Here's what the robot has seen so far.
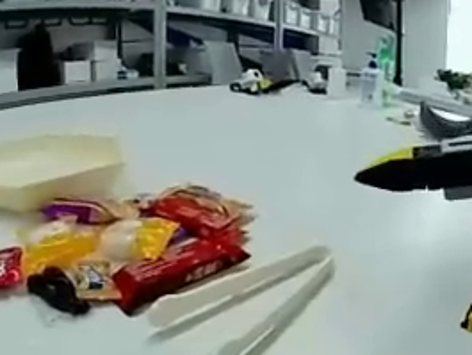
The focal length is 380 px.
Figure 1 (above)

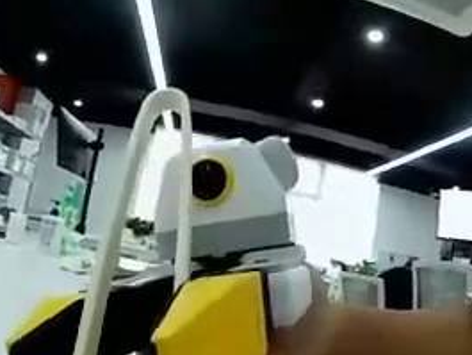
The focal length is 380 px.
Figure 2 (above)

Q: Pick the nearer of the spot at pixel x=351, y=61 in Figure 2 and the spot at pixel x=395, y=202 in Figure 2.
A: the spot at pixel x=351, y=61 in Figure 2
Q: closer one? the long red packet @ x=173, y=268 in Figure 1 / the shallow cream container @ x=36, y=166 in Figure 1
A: the long red packet
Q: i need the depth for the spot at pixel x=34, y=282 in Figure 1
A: 0.20 m
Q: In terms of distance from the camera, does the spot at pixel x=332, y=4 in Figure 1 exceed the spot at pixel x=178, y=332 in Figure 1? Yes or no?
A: yes
